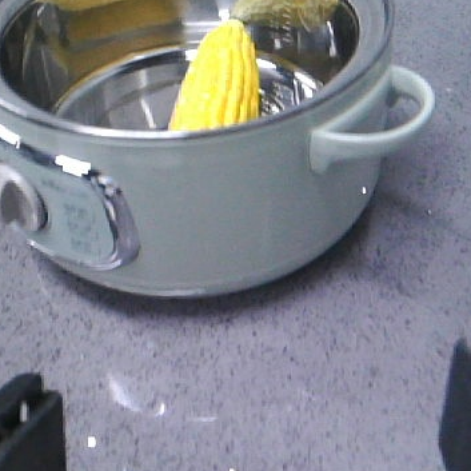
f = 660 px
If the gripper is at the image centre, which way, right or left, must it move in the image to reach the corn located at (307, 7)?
right
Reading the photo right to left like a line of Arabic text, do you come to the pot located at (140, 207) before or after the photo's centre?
after
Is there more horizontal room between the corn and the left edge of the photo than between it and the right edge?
yes
